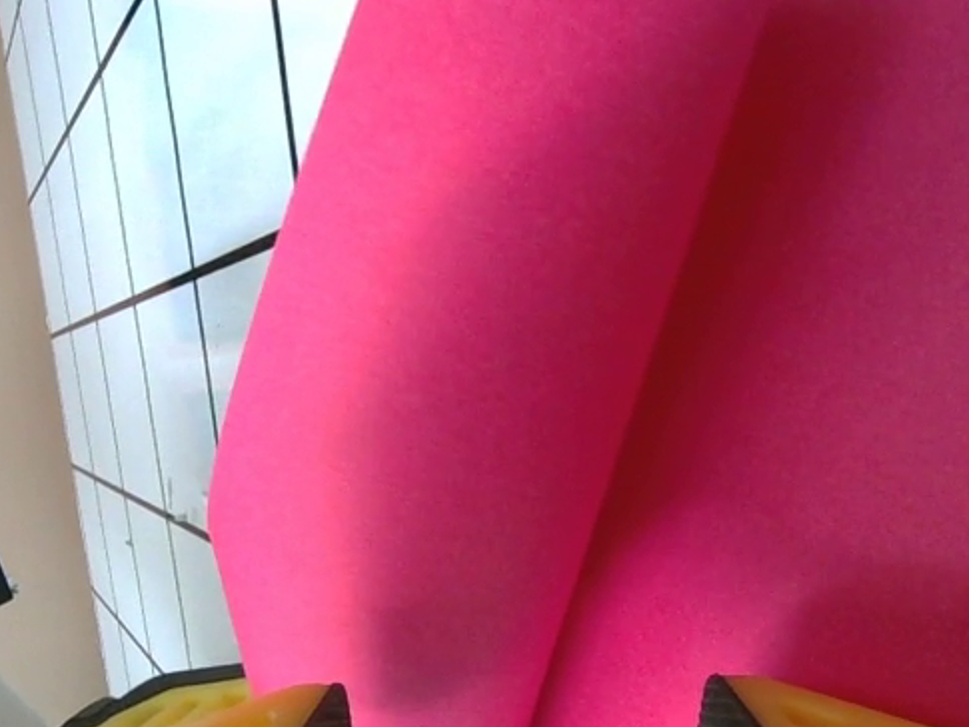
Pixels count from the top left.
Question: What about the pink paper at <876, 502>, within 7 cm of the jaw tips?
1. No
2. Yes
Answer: 2. Yes

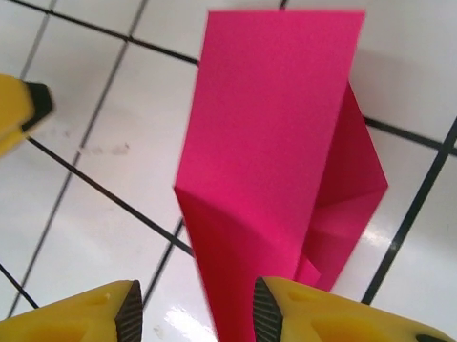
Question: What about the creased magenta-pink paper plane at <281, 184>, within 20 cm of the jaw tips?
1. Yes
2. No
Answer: 1. Yes

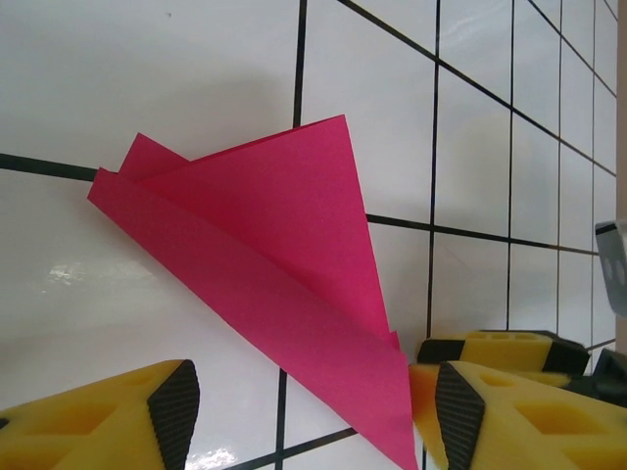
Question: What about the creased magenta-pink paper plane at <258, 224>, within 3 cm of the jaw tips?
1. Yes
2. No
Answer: 2. No

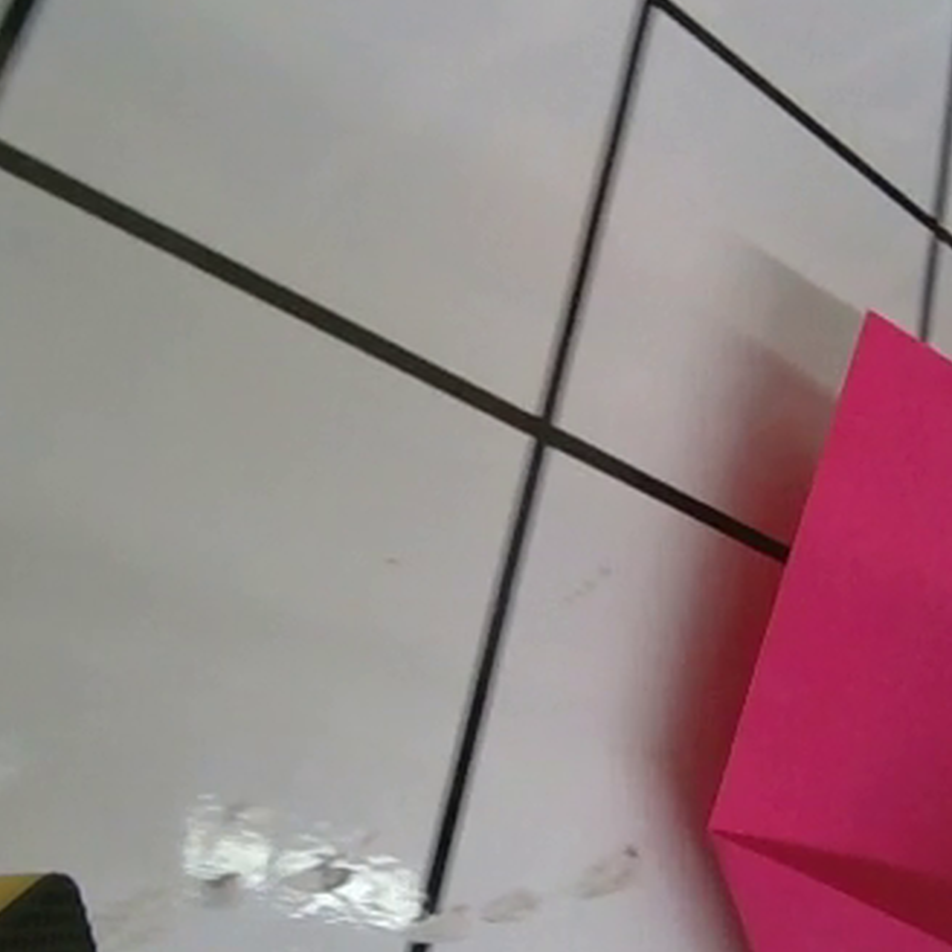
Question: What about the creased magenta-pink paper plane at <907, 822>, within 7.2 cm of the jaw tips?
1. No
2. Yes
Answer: 1. No

